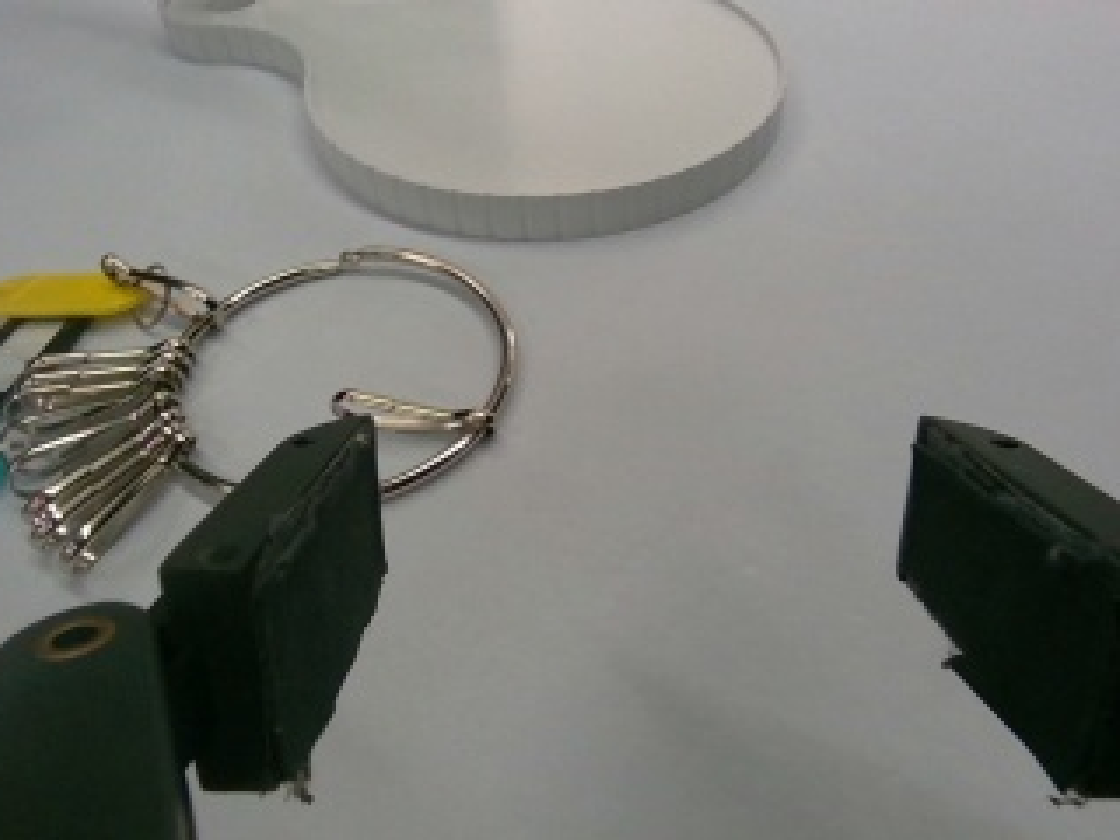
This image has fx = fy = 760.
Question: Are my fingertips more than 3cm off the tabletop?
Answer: yes

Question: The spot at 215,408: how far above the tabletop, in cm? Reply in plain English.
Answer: Its height is 0.0cm.

